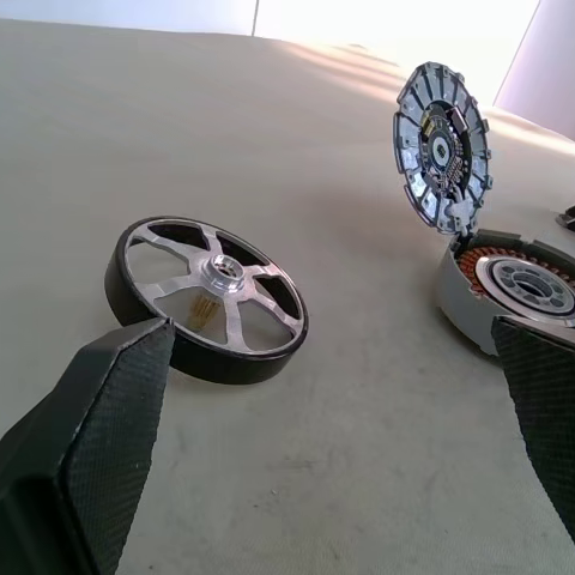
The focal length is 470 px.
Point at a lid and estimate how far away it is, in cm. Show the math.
Pixel: (440, 126)
Edges: (437, 63), (446, 233)
Size in pixels = sqrt((446 - 437)**2 + (233 - 63)**2) = 170 px
Real size ~ 9.0 cm
Depth = focal length * real size / size in pixels = 470 * 9.0 / 170 = 24.9 cm
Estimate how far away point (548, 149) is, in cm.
60.5
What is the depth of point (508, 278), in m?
0.244
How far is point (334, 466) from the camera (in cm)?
16.2
